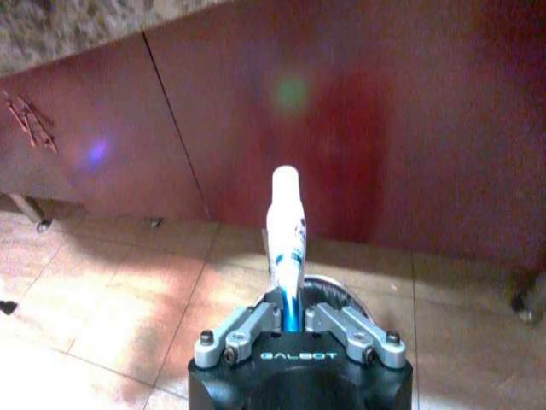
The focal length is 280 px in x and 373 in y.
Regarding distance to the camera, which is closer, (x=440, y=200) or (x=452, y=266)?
(x=440, y=200)

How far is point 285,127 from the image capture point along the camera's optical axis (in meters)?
0.490

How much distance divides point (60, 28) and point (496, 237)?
0.697 metres

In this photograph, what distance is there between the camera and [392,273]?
30.43 inches

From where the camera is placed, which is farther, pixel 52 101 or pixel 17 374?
pixel 17 374

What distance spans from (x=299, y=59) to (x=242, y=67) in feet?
0.312

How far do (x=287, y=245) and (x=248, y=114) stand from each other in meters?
0.313

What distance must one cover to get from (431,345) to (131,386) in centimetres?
76.1

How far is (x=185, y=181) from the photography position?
636mm

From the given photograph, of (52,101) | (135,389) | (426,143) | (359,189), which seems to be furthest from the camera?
(135,389)

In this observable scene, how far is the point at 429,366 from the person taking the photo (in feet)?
2.094

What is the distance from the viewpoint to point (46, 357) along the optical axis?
0.816m

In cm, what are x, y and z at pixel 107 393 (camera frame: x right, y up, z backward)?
(-44.3, -36.1, -73.1)

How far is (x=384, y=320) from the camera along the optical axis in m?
0.712

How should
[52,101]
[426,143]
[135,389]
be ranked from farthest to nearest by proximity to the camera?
[135,389] > [52,101] > [426,143]

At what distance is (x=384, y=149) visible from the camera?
46.0cm

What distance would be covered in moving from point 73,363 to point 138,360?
0.664 ft

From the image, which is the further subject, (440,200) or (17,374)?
(17,374)

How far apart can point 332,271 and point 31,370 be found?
2.934 feet

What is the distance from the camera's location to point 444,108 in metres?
0.397

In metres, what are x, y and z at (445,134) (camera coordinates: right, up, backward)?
(0.257, 0.086, -0.417)

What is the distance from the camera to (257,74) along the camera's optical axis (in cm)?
44.9

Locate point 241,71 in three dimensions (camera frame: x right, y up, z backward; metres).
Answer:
(-0.054, 0.170, -0.452)
